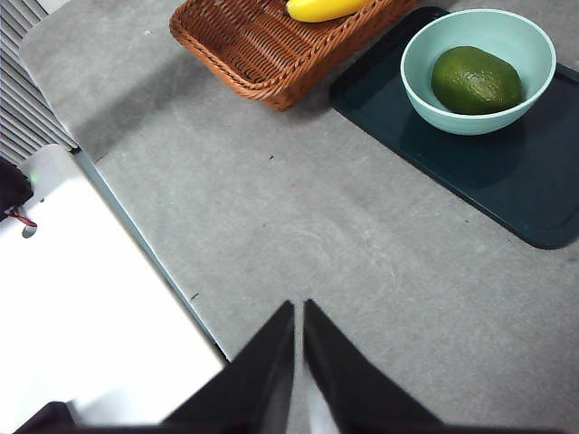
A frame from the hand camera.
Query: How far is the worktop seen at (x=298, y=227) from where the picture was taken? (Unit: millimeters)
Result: 380 mm
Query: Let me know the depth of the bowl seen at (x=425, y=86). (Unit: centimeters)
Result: 38.3 cm
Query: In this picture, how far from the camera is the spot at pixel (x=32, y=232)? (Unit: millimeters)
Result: 457 mm
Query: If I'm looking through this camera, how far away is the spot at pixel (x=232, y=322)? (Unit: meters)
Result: 0.357 m
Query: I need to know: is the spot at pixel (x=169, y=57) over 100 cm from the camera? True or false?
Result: false
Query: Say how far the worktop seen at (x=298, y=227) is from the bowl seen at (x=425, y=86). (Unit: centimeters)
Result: 17.8 cm
